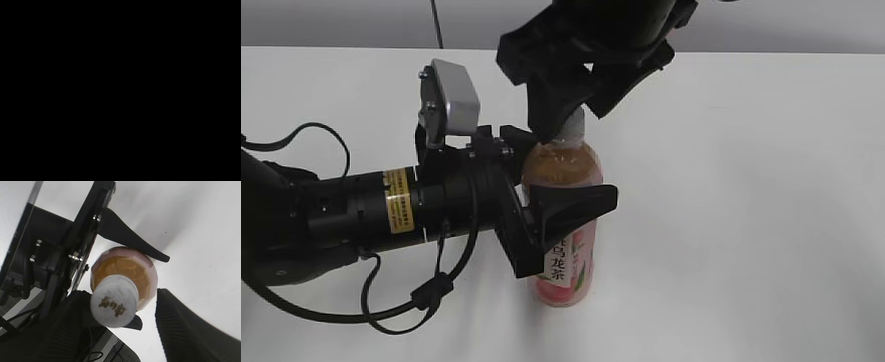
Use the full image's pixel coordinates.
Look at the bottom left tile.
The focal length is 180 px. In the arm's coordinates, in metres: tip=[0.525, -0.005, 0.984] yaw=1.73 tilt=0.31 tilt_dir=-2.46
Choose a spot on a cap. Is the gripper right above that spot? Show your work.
Cap: pixel (114, 301)
Spot straight below the gripper: (119, 303)
Gap right in the picture ≈ -0.001 m
Gap up in the picture ≈ 0.008 m
Picture right, in the arm's axes = (cos(yaw), sin(yaw)) = (cos(1.73), sin(1.73)) = (-0.159, 0.987)
Picture up, in the arm's axes = (-sin(yaw), cos(yaw)) = (-0.987, -0.159)
Move = gap right × picture right + gap up × picture up = -0.001 × (-0.159, 0.987) + 0.008 × (-0.987, -0.159) = (-0.008, -0.002) m
Goal = tip + move = (0.525, -0.005) + (-0.008, -0.002) = (0.517, -0.007) m
Length of the move = √((-0.008)² + (-0.002)²) = 0.008 m
Lined up (within 0.02 m)? 0.008 < 0.02, so yes
